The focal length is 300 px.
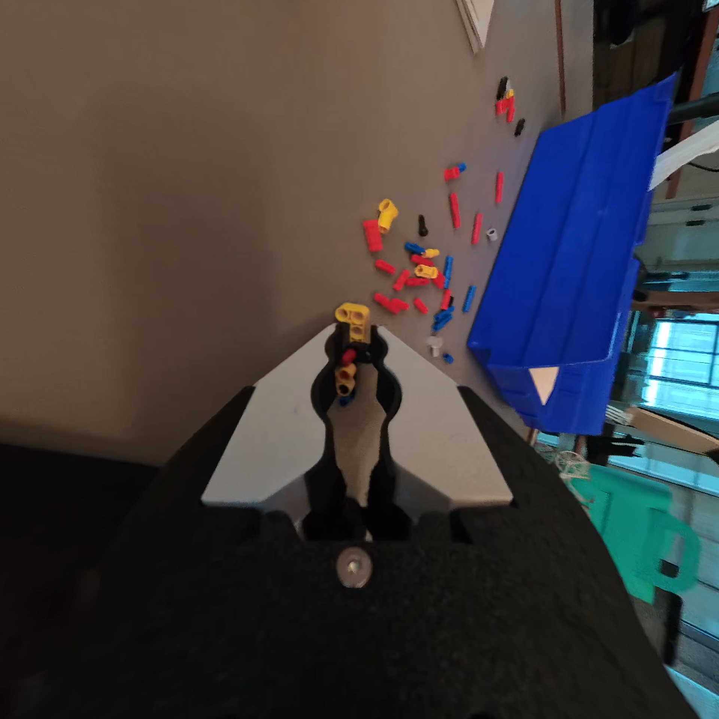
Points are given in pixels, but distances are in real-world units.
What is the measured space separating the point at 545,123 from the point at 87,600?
50.7cm

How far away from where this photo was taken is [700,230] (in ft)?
12.084

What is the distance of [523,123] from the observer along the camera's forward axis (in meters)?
0.280

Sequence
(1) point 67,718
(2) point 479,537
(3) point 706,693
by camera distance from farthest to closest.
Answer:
(3) point 706,693, (2) point 479,537, (1) point 67,718

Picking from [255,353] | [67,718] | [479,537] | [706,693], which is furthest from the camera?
[706,693]

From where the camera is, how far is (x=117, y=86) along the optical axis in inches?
3.17

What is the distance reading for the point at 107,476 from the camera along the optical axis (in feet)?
0.276

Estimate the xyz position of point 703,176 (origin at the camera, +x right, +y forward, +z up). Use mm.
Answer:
(3554, 3120, 1892)

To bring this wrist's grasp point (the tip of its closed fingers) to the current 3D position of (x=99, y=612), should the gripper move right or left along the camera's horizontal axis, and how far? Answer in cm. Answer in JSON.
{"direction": "left", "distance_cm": 4.1}

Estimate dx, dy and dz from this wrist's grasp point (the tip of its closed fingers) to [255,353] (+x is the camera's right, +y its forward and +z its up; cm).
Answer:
(-4.2, -2.9, -1.3)

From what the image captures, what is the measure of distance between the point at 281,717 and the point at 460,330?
25.7 cm

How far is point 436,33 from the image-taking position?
173mm

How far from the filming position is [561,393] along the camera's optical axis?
388 mm

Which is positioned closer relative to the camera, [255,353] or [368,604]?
[368,604]

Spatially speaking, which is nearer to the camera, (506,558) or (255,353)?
(506,558)

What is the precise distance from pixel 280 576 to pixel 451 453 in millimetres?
45

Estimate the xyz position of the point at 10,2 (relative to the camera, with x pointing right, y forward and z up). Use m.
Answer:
(-0.076, 0.066, 0.078)

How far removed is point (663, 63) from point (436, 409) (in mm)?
2165

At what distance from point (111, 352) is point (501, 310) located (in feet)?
0.891

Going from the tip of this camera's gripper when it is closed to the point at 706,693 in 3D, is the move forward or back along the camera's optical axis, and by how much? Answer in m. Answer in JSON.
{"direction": "forward", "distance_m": 3.710}

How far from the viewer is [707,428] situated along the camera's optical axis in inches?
189.54

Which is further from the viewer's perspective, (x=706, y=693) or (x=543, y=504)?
(x=706, y=693)

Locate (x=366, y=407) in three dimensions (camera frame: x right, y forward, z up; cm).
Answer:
(0.4, 18.3, -2.9)

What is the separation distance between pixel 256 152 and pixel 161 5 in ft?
0.128

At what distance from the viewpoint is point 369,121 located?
0.483 feet

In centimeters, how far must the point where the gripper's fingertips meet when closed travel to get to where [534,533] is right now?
11.2

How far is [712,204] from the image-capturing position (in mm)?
3381
